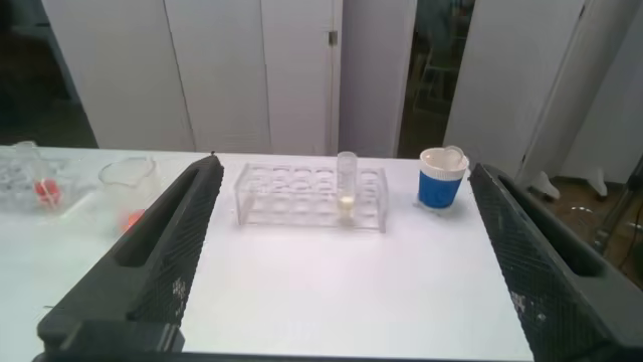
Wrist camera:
Q1. Could you tell me how far apart the spot at pixel [232, 347] and the spot at pixel [102, 161] really are?
A1. 57.8 cm

Q2. Check which of the spot at pixel [135, 54] and the spot at pixel [348, 187] is farther from the camera.
A2. the spot at pixel [135, 54]

Q3. Could you estimate how far the spot at pixel [56, 38] is from the camera?
A3. 119.2 cm

Q4. Tell me the distance from the camera to the spot at pixel [102, 161].
A4. 72.5 cm

Q5. Would you say the spot at pixel [232, 347] sits under 70 cm away from the camera?
A5. yes

Q6. Need depth of the spot at pixel [85, 109] from the camera.
A6. 134.9 cm

Q7. From this vantage point, how far off is the spot at pixel [71, 283]?
A7. 43.6 cm

Q8. Calculate the distance from the spot at pixel [135, 54] to the spot at pixel [71, 283].
A8. 120.1 cm

